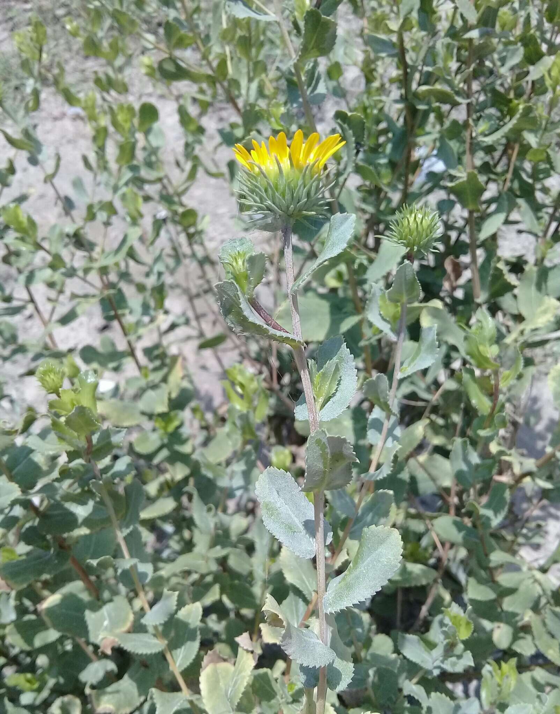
Query: Could a parallel gripper set to 0.77 inches close around the yellow flower head at [285, 176]? True or false?
Result: False.
Query: What gripper opening do I need for the serrated leaf at [286, 511]?
Result: 0.6 inches.
Query: Estimate how far the yellow flower head at [285, 176] lies from the serrated leaf at [286, 511] in the physical scene.
Result: 4.0 inches.
